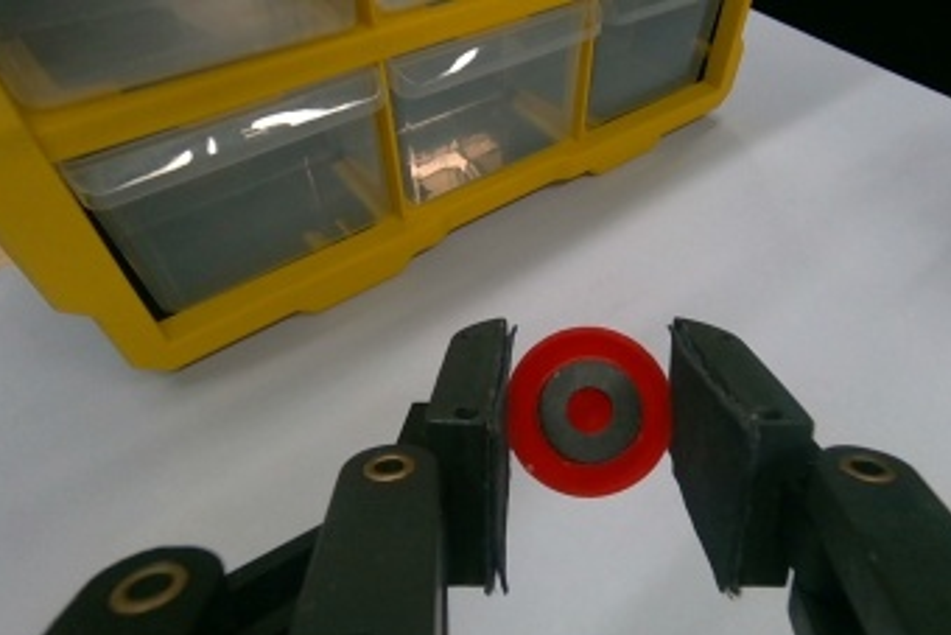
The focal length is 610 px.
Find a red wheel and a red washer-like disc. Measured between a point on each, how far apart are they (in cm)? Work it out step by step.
Red wheel: pixel (588, 390), depth ≈ 9.1 cm
Red washer-like disc: pixel (585, 342), depth ≈ 9.1 cm
Difference in the image plane ≈ 0.7 cm
Depth difference = 9.1 - 9.1 = 0.0 cm
Distance = √(difference in the image plane² + depth difference²) = √(0.7² + 0.0²) = 0.7 cm
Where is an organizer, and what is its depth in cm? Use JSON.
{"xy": [227, 149], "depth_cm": 21.8}
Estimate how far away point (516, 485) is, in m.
0.245
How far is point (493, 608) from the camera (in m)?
0.215
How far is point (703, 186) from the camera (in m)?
0.379
